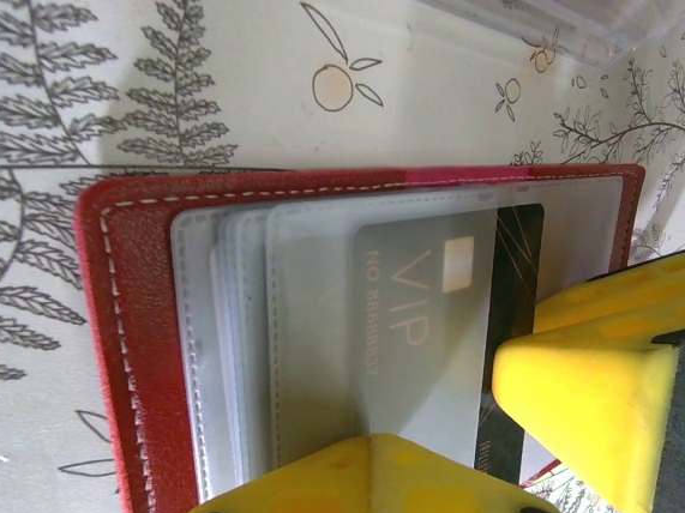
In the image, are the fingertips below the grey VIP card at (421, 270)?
yes
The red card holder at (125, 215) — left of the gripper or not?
yes
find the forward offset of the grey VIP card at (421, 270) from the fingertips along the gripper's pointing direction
around 1.6 centimetres
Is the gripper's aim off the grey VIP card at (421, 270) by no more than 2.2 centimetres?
no
